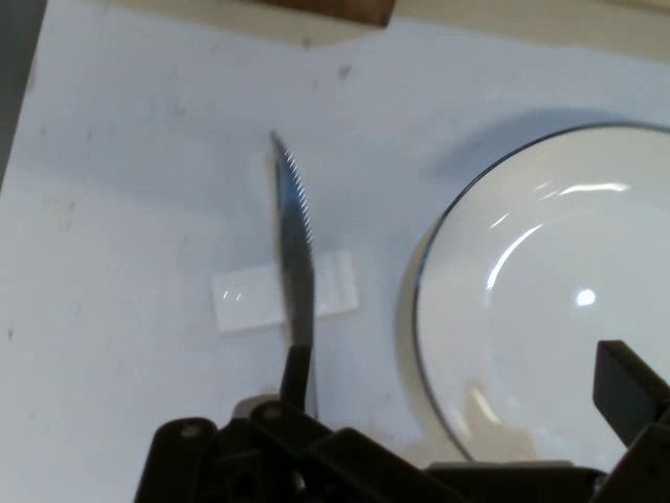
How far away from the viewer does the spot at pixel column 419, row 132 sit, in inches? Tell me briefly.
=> 13.2 inches, roughly.
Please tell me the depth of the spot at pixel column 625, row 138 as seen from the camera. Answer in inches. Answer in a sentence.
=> It's roughly 11.7 inches from the lens.
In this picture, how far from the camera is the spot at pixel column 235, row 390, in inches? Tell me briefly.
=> Approximately 12.6 inches.
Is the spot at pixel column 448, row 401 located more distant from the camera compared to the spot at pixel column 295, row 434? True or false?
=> true
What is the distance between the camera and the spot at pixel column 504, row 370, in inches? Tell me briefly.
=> Looks like 11.9 inches.
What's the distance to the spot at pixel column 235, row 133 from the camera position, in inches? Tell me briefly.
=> 13.7 inches, roughly.
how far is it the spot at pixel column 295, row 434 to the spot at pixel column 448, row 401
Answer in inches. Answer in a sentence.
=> That's roughly 7.1 inches.
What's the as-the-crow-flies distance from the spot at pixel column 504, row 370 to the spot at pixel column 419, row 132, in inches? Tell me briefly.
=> About 5.1 inches.
